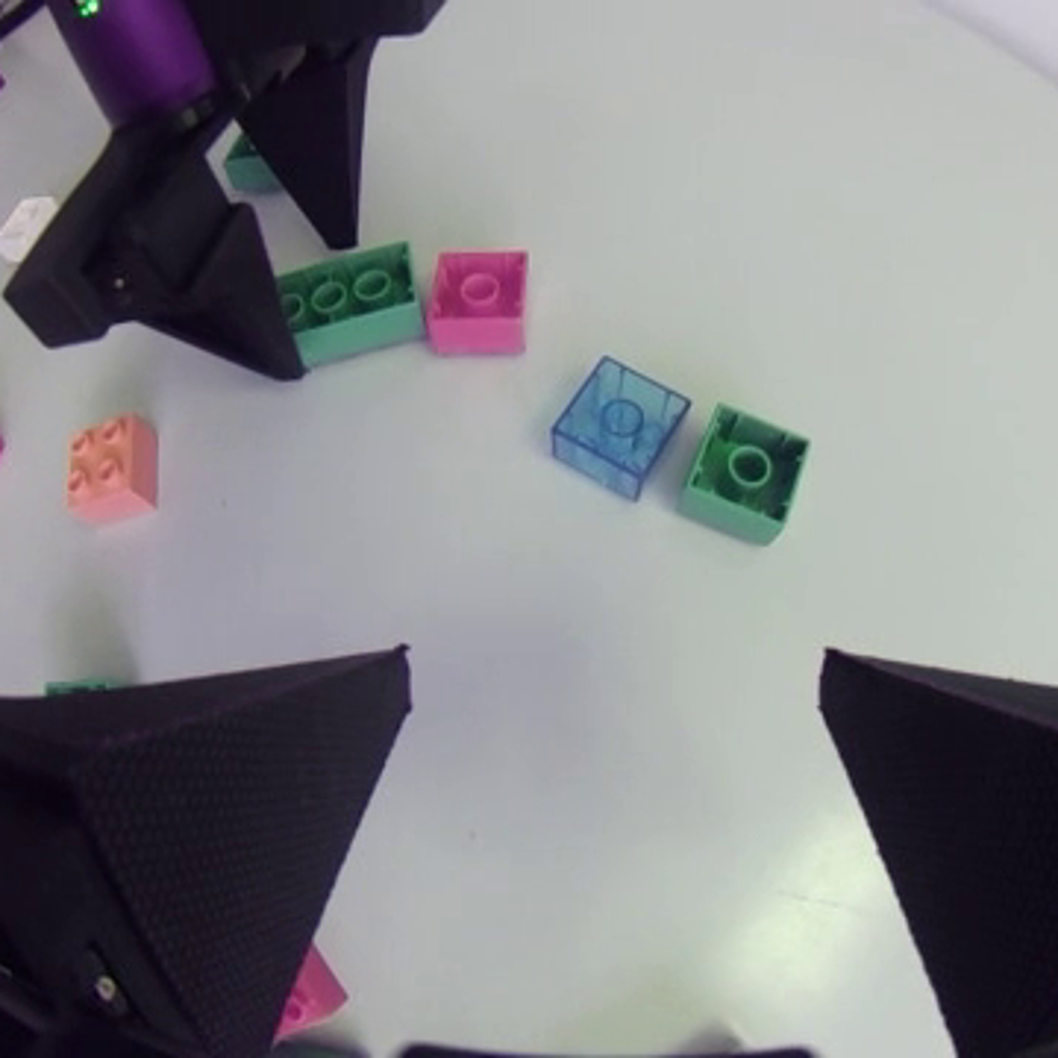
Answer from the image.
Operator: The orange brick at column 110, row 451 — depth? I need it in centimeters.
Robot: 18 cm
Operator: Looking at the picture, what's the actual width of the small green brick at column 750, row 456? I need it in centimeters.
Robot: 3 cm
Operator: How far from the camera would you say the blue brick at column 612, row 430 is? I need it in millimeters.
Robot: 199 mm
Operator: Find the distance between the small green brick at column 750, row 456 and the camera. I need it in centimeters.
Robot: 20 cm
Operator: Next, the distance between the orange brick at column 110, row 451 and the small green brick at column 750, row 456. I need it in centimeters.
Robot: 22 cm
